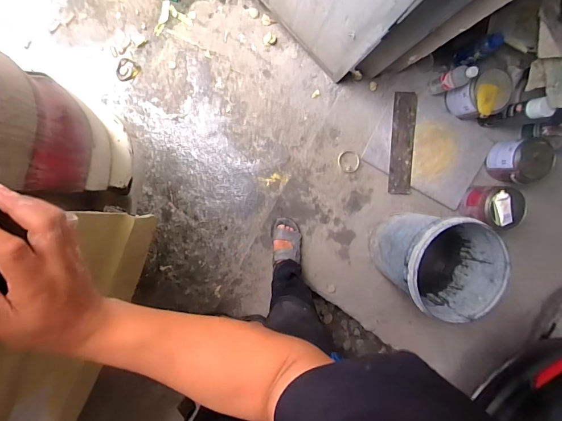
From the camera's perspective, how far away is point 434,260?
1.391 m

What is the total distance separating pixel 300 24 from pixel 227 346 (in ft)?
3.699

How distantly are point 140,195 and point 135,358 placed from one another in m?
1.101

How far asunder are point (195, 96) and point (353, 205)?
0.747 m

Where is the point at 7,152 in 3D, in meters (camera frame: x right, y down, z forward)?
(-0.314, -0.067, 0.398)

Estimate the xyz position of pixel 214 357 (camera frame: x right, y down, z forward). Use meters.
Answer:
(-0.066, 0.146, 0.344)

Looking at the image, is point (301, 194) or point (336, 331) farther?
point (336, 331)

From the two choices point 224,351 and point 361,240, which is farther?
point 361,240

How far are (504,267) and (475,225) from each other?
0.526ft

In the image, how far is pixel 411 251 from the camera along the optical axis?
1.041 meters

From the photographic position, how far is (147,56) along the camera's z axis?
1.338 metres

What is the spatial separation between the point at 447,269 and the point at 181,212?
1.042 metres

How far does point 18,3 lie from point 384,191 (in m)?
1.540

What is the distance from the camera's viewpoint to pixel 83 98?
1300 mm

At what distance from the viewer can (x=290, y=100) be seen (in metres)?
1.303

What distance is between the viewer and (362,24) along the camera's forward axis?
0.916 metres

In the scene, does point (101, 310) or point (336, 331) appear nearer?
point (101, 310)

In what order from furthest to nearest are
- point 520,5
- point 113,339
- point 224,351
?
point 520,5 → point 224,351 → point 113,339

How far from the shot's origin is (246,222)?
130.9 cm

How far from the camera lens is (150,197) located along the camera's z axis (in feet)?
4.380

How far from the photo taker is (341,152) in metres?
1.334

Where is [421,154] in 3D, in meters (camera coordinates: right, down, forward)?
(0.561, -0.224, 1.385)

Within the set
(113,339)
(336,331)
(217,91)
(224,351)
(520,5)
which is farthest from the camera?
(336,331)
